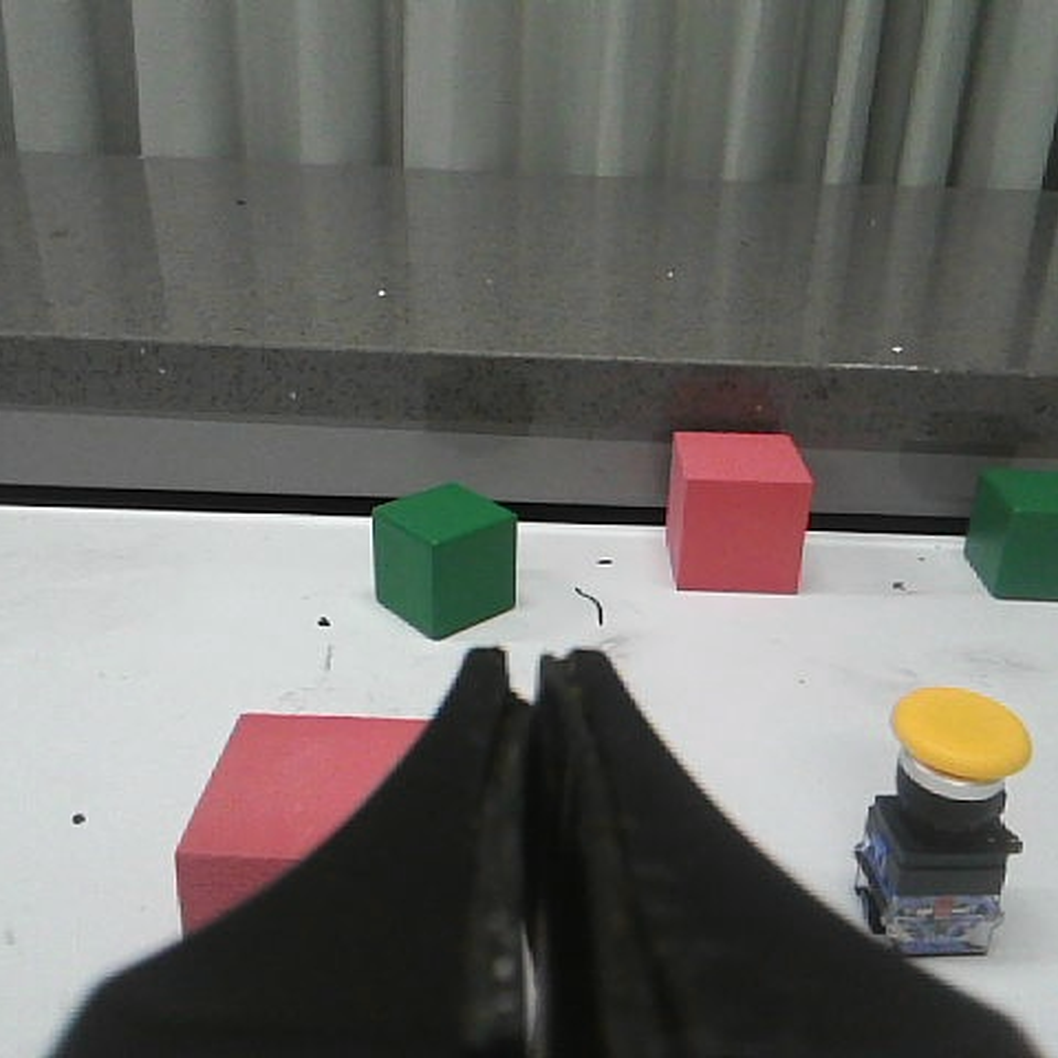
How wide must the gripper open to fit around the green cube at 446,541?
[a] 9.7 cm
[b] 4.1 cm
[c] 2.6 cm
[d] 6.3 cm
d
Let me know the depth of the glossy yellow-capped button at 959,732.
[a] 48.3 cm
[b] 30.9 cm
b
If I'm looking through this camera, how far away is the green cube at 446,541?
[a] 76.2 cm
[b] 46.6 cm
b
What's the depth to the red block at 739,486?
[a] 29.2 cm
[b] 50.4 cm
b
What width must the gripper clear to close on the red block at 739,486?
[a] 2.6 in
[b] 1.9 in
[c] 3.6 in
a
